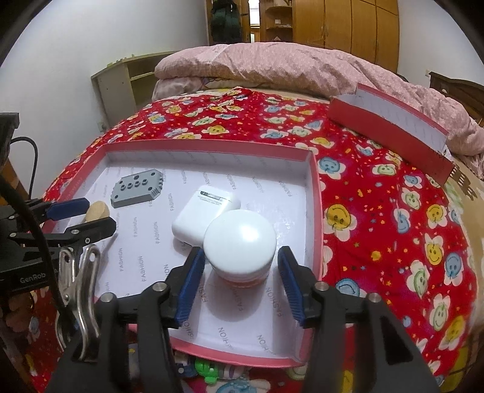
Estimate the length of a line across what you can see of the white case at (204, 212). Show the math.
Real size: about 5.4 cm
Opposite edges: (178, 239), (226, 191)
Apparent size = sqrt((226 - 178)^2 + (239 - 191)^2) = 68 px
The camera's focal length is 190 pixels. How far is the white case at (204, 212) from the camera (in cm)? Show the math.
Depth = focal length * real size / apparent size = 190 * 5.4 / 68 = 15.1 cm
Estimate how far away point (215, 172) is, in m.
0.195
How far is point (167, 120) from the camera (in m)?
0.331
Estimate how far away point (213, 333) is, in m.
0.103
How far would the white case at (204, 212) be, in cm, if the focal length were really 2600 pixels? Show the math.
Depth = focal length * real size / apparent size = 2600 * 5.4 / 68 = 206.5 cm
